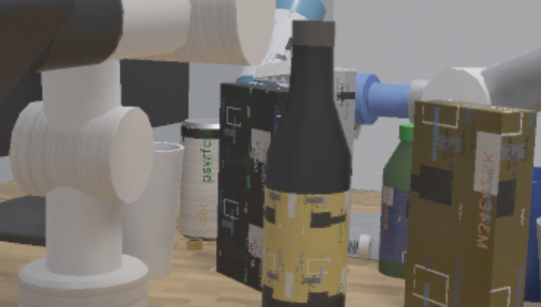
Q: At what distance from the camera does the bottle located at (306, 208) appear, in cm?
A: 59.6
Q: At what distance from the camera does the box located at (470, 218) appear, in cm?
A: 63.8
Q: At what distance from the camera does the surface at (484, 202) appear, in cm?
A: 62.5
